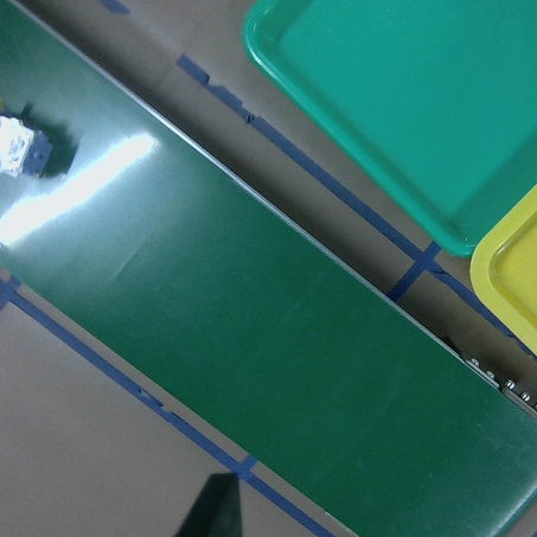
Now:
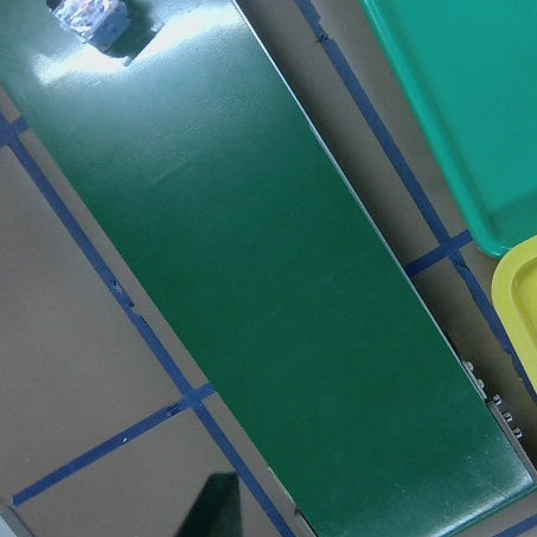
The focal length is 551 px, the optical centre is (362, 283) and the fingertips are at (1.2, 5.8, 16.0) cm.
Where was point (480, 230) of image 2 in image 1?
[443, 236]
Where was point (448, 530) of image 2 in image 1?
[508, 518]
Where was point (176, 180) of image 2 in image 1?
[135, 266]
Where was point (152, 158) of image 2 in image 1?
[107, 254]
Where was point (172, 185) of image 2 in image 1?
[133, 271]
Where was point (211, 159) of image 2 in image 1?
[159, 237]
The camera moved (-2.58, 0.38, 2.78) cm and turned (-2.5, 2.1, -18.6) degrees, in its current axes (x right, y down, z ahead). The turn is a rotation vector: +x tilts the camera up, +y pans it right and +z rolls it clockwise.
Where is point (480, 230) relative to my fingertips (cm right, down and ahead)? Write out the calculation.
In image 1: (443, 236)
Lens distortion: small
With the camera's turn undone = (443, 236) rotated by (2.5, -2.1, 18.6) degrees = (438, 237)
Shift in x = 438 − 480 = -42 px
Pixels from centre = 438 − 362 = 76 px
Depth = (focal length × move right − pixels from centre × move ahead) / shift = (551 × (-2.58) − 76 × 2.78) / (-42) = (-1421.58 − 211.28) / (-42) = -1632.86 / (-42) = 38.9 cm
Right of the camera = (x − centre x) × depth / focal length = (480 − 362) × 38.9 / 551 = 8.3 cm
Down from the camera = (y − centre y) × depth / focal length = (230 − 283) × 38.9 / 551 = -3.7 cm
Offset = (right, down, depth) − fingertips = (8.3, -3.7, 38.9) − (1.2, 5.8, 16.0) = (7.1, -9.5, 22.9) cm
Between the fingers? no
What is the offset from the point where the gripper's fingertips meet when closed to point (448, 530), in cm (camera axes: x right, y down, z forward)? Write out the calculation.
In image 1: (508, 518)
Lens distortion: small
With the camera's turn undone = (508, 518) rotated by (2.5, -2.1, 18.6) degrees = (408, 519)
Shift in x = 408 − 448 = -40 px
Pixels from centre = 408 − 362 = 46 px
Depth = (focal length × move right − pixels from centre × move ahead) / shift = (551 × (-2.58) − 46 × 2.78) / (-40) = (-1421.58 − 127.88) / (-40) = -1549.46 / (-40) = 38.7 cm
Right of the camera = (x − centre x) × depth / focal length = (448 − 362) × 38.7 / 551 = 6.0 cm
Down from the camera = (y − centre y) × depth / focal length = (530 − 283) × 38.7 / 551 = 17.3 cm
Offset = (right, down, depth) − fingertips = (6.0, 17.3, 38.7) − (1.2, 5.8, 16.0) = (4.8, 11.5, 22.7) cm
Between the fingers? no
